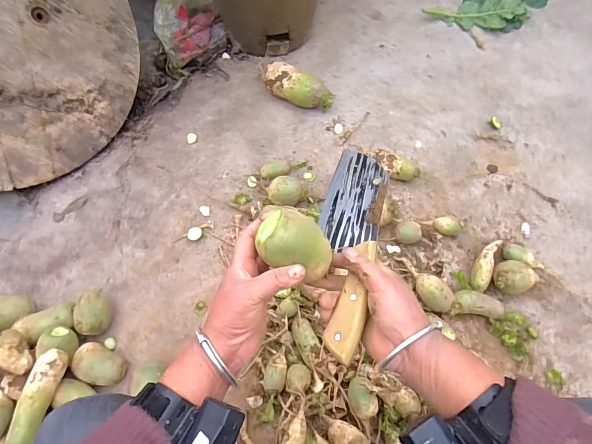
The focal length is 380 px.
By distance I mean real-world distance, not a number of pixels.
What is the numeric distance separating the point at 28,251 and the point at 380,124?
945 millimetres

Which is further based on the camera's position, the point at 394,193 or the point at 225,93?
the point at 225,93

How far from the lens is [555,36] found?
121.9 cm

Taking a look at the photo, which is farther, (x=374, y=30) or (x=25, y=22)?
(x=374, y=30)

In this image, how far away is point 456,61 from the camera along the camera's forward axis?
114.8 cm

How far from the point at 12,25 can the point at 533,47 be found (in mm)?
1466

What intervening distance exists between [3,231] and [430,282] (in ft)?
3.304

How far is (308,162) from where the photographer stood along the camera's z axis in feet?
3.318

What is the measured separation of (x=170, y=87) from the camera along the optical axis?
1171 mm

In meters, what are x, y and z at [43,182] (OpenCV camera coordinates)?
(-0.655, -0.101, 0.980)

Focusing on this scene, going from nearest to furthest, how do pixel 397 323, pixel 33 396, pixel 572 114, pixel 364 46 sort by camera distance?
pixel 397 323 < pixel 33 396 < pixel 572 114 < pixel 364 46

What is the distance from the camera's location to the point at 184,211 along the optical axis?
37.42 inches

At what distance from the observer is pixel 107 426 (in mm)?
293

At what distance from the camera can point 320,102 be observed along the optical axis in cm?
105.5

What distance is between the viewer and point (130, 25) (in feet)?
3.435

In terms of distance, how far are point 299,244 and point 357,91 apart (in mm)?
927

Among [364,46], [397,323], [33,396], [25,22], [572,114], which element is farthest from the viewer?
[364,46]

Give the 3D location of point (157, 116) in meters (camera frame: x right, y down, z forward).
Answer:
(-0.405, -0.309, 1.107)

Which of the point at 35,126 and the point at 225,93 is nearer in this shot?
the point at 35,126

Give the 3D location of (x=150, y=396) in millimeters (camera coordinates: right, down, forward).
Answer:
(-117, 141, 305)

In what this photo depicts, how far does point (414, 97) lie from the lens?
1139mm

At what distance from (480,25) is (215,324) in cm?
136.6

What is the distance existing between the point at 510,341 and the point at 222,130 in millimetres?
873
